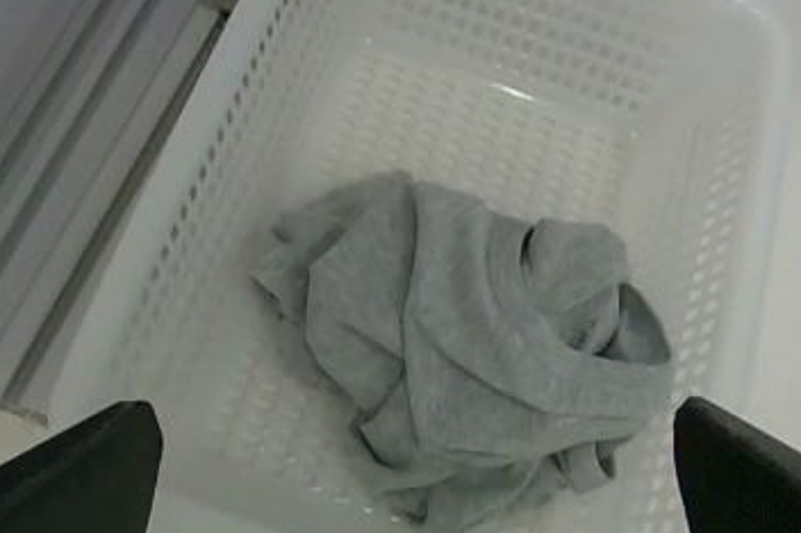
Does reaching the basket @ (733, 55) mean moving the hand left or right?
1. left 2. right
2. right
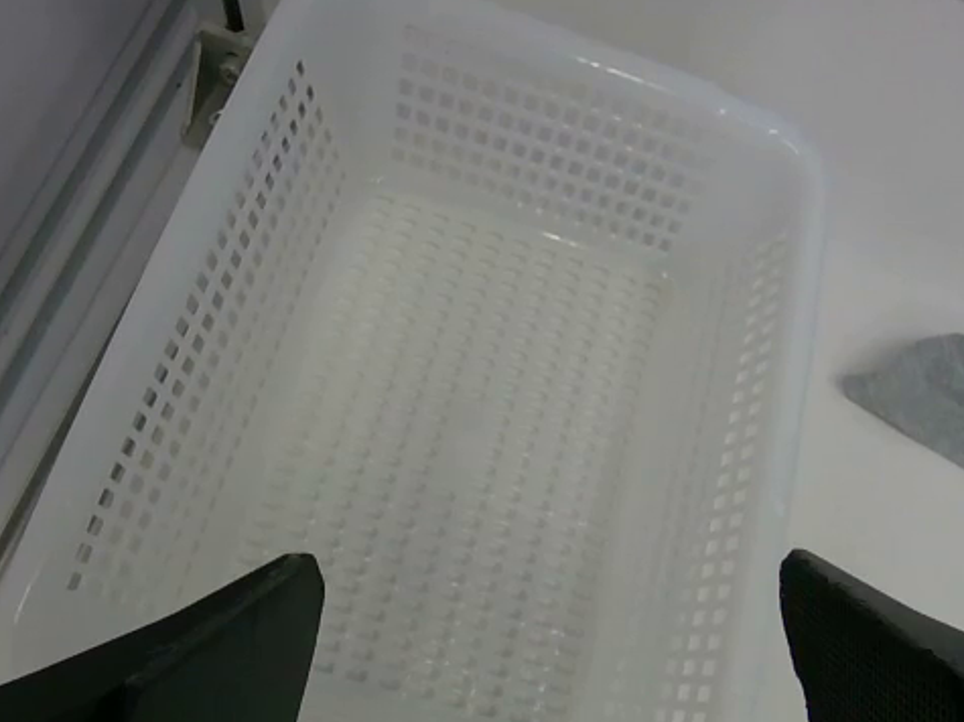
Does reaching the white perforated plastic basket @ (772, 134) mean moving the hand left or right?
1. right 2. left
1. right
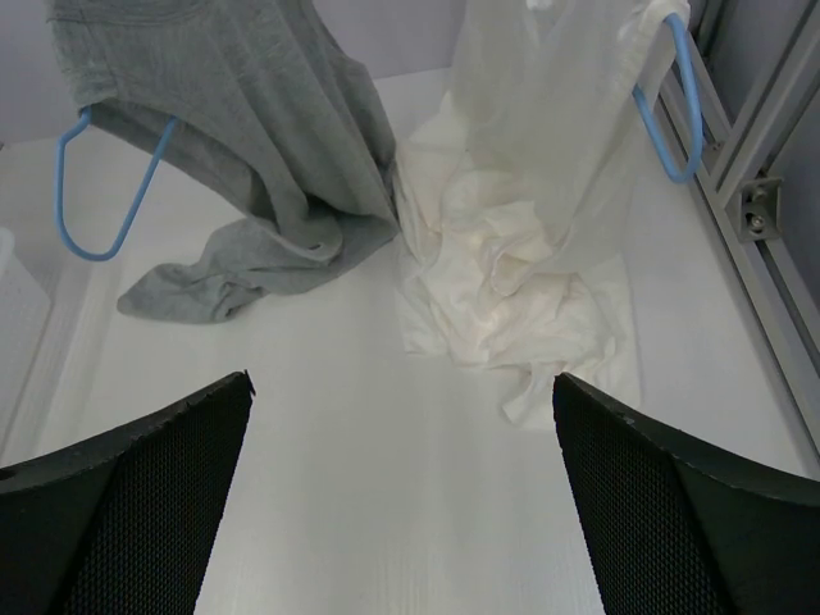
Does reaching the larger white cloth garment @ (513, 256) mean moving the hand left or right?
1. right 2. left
1. right
